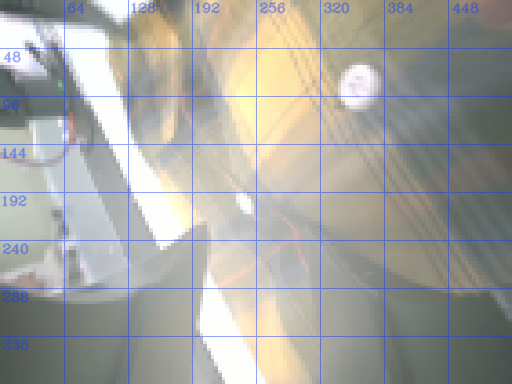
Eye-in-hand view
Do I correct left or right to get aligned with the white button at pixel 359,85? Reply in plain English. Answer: With the gripper as reference, the white button at pixel 359,85 sits to the right.
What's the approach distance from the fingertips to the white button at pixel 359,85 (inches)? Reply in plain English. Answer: Projected onto the approach axis, the distance from the fingertips to the white button at pixel 359,85 comes to 0.6 in.
